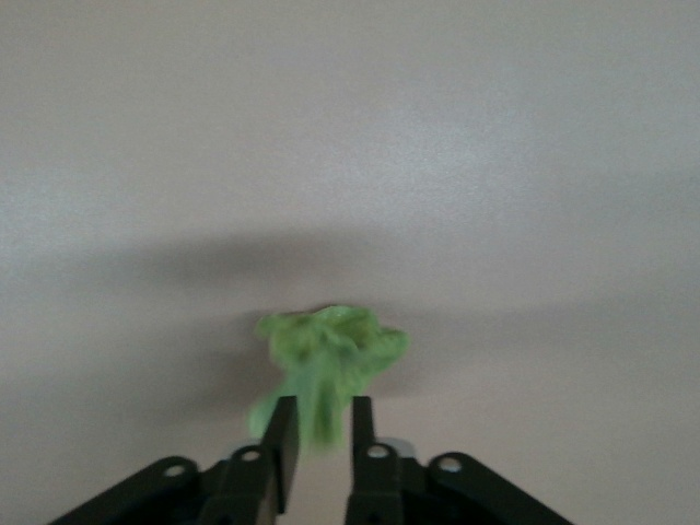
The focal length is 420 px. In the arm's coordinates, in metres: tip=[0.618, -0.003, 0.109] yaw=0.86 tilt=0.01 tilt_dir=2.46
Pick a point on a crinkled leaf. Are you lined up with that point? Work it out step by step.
Crinkled leaf: at (334, 341)
Spot straight below the gripper: (328, 388)
Gap right in the picture ≈ 0.003 m
Gap up in the picture ≈ 0.018 m
Picture right, in the arm's axes = (cos(yaw), sin(yaw)) = (cos(0.86), sin(0.86)) = (0.652, 0.758)
Picture up, in the arm's axes = (-sin(yaw), cos(yaw)) = (-0.758, 0.652)
Move = gap right · picture right + gap up · picture up = 0.003 · (0.652, 0.758) + 0.018 · (-0.758, 0.652) = (-0.012, 0.014) m
New position = tip + move = (0.618, -0.003) + (-0.012, 0.014) = (0.606, 0.011) m
Length of the move = √((-0.012)² + 0.014²) = 0.018 m
Lined up (within 0.02 m)? 0.018 < 0.02, so yes
